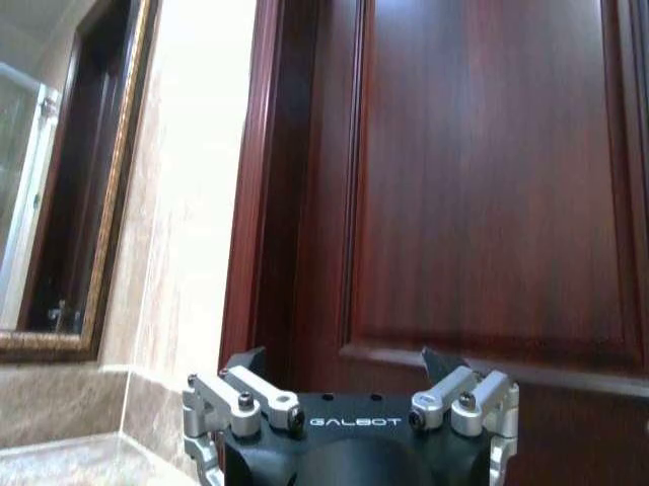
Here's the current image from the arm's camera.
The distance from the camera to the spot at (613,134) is 0.40 m.
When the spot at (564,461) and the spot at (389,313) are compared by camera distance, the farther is the spot at (389,313).
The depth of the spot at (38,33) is 1.96 m.
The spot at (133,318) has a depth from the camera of 0.84 m.
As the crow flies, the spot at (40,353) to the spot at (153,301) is 0.23 m.
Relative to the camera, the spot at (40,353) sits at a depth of 0.68 m.
